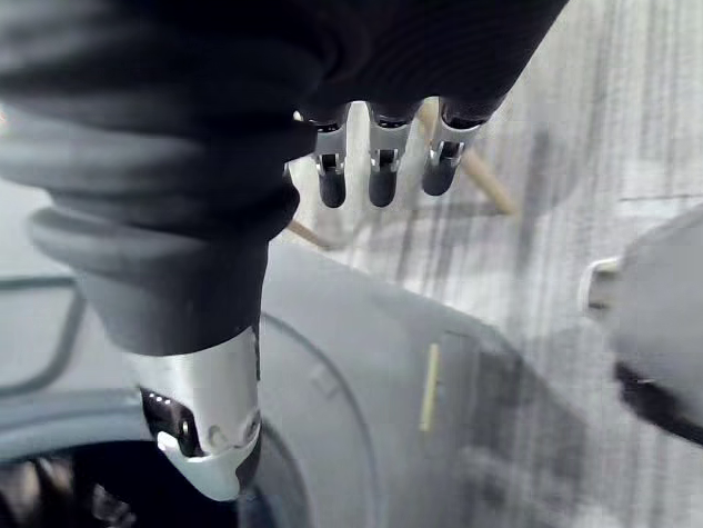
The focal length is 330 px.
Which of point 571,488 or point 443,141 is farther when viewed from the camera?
point 571,488

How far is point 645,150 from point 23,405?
2.027 ft

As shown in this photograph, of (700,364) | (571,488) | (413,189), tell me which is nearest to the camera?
(700,364)

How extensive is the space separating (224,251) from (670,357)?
153mm

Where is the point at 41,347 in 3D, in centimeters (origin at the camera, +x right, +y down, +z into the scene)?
(-14.1, 3.8, 14.8)

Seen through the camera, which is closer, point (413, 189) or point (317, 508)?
point (317, 508)

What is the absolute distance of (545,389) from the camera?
0.421 meters

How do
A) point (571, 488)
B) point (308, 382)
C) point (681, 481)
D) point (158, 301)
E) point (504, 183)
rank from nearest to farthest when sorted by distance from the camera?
1. point (158, 301)
2. point (308, 382)
3. point (681, 481)
4. point (571, 488)
5. point (504, 183)

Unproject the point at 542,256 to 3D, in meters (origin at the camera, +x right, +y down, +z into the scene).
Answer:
(0.262, -0.011, 0.469)

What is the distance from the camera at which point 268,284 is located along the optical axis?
0.753 feet

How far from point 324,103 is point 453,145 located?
0.270 ft

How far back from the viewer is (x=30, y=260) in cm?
14.4

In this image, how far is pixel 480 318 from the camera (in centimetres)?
50.1

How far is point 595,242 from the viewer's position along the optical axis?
0.432 meters

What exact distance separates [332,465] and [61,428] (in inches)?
7.55

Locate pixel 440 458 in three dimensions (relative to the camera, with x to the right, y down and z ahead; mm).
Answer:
(103, 227, 388)

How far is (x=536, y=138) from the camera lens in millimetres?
525

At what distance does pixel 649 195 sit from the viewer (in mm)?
410

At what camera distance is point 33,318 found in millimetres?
145

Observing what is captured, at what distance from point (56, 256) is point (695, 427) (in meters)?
0.186

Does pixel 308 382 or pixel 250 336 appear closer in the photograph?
pixel 250 336

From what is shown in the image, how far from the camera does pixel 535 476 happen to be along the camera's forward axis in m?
0.400

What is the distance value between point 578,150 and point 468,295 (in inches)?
9.81
